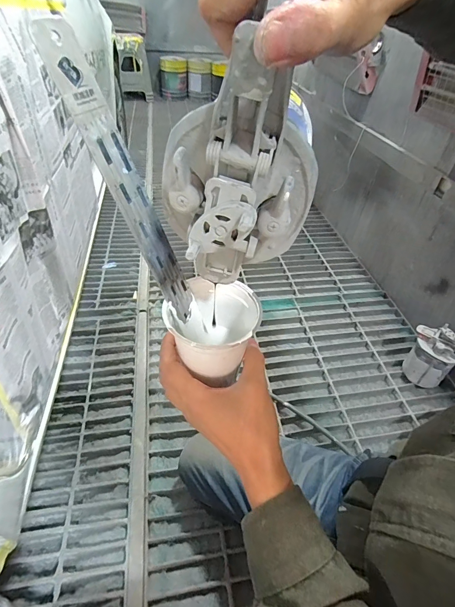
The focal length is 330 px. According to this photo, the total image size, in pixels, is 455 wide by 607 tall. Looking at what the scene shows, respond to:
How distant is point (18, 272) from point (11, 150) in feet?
0.53

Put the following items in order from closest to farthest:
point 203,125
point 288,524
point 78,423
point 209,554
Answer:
point 203,125 → point 288,524 → point 209,554 → point 78,423

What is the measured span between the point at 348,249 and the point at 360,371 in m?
0.63

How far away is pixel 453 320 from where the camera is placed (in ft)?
3.15

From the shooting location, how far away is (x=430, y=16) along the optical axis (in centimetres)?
20.3

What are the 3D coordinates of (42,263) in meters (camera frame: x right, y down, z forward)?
(-0.300, -0.066, 0.535)

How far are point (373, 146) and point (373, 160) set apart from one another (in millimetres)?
49

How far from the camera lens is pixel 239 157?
0.629ft

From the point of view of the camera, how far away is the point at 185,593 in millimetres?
629

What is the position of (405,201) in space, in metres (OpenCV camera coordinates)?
(0.593, -0.341, 1.092)

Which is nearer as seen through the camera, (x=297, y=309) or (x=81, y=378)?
(x=81, y=378)

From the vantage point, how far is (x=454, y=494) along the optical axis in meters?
0.22

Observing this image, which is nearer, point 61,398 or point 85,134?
point 85,134

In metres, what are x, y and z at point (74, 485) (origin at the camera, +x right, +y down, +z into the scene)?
(-0.343, 0.410, 0.751)

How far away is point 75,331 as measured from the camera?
1.04 m

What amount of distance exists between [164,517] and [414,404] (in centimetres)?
71.8

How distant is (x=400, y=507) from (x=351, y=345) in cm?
88.1

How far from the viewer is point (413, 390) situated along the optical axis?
96.5 cm

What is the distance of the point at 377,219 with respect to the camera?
1.26 meters

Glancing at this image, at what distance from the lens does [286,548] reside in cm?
23.9

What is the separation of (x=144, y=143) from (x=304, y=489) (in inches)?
91.72

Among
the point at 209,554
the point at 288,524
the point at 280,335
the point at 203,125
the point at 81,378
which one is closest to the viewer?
the point at 203,125

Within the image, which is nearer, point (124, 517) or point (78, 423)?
point (124, 517)
